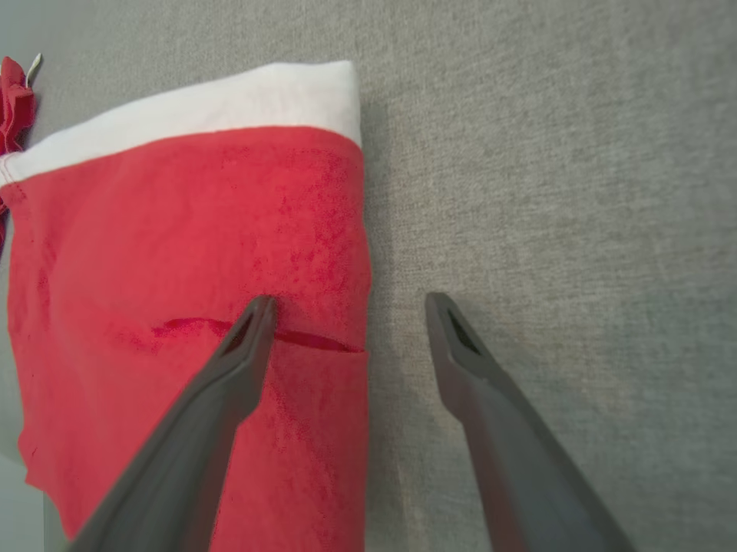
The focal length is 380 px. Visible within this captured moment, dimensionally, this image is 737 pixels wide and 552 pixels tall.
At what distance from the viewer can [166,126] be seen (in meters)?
0.133

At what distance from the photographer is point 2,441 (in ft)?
1.083

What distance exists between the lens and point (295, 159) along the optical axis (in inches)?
4.55

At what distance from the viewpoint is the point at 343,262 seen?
117mm

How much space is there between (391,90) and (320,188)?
0.134 ft

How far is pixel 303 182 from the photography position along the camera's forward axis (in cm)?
11.5

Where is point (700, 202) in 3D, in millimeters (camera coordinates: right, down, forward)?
(74, -17, 88)

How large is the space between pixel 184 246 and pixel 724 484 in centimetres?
16.1

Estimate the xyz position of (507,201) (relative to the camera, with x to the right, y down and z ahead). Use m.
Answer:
(0.037, -0.020, 0.107)

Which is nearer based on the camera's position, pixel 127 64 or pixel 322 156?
pixel 322 156

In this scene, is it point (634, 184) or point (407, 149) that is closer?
point (634, 184)

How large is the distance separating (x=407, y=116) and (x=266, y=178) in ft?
0.160

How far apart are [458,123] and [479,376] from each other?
0.074 metres

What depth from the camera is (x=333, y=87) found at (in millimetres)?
115

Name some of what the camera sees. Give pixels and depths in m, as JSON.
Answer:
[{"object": "red cloth", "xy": [190, 231], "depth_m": 0.128}]

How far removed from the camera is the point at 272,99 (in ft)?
0.377

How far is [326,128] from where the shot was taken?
11.3 cm

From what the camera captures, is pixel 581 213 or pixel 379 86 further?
pixel 379 86
